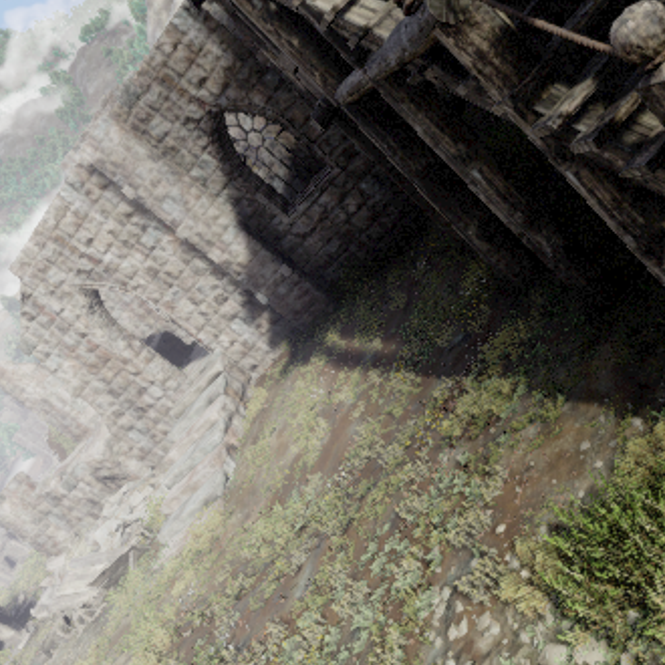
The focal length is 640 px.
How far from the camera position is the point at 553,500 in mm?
6024

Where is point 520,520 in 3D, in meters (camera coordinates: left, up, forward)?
(-1.79, -1.75, 6.19)

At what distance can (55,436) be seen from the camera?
36.5 meters

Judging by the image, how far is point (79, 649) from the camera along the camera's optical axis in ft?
55.9

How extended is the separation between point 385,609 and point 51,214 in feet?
48.0

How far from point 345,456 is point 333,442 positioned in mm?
1223

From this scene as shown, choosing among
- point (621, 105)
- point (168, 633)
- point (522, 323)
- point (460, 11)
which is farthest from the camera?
point (168, 633)

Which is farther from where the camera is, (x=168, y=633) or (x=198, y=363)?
(x=198, y=363)

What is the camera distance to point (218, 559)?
45.6 ft

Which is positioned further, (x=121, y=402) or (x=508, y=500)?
(x=121, y=402)

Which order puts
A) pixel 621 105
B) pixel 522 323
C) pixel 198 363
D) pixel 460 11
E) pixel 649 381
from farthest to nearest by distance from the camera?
1. pixel 198 363
2. pixel 522 323
3. pixel 649 381
4. pixel 460 11
5. pixel 621 105

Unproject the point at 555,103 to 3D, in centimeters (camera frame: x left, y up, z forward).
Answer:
(-152, 156, 418)

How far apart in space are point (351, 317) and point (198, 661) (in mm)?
8233

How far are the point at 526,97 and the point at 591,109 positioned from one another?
0.46 m

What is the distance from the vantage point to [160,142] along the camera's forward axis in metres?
16.0

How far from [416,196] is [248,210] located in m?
6.36

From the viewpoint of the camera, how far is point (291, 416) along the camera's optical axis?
15651mm

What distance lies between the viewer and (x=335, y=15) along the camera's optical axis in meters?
5.67

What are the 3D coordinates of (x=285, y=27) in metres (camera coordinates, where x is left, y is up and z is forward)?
(0.62, 4.03, 8.18)

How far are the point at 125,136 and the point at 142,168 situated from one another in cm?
85

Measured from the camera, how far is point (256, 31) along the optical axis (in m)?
9.71

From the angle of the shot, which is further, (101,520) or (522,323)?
(101,520)

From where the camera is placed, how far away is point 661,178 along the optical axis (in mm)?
3675
